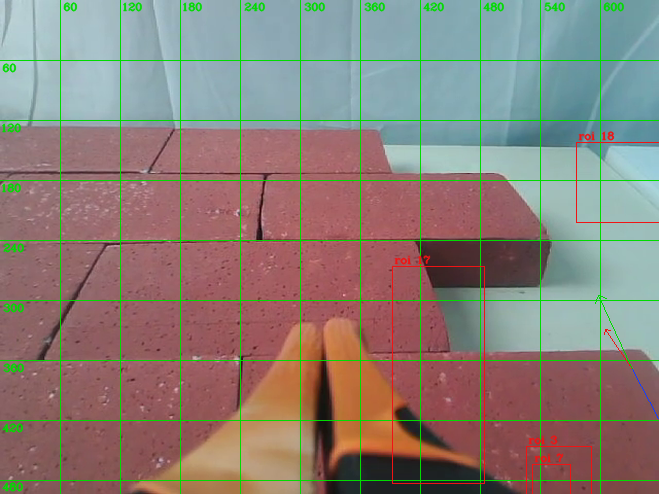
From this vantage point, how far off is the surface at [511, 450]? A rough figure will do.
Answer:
25 cm
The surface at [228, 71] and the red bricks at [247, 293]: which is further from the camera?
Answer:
the surface at [228, 71]
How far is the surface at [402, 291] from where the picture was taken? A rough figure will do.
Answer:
35 cm
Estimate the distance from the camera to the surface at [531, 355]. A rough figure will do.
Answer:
30 cm
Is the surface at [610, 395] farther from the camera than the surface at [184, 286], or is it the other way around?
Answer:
the surface at [184, 286]
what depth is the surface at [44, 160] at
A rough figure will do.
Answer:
50 cm
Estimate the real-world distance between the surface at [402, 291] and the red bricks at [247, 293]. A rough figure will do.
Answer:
10 cm
